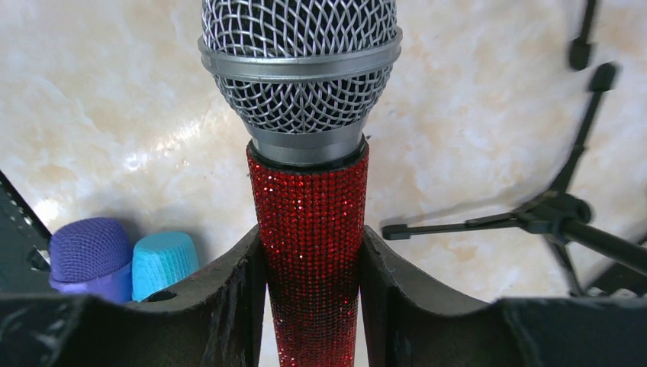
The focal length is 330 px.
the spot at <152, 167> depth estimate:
0.237m
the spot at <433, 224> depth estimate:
0.273m
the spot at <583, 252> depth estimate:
0.296m
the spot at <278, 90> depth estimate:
0.074m
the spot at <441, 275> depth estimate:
0.285m
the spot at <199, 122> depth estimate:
0.233m
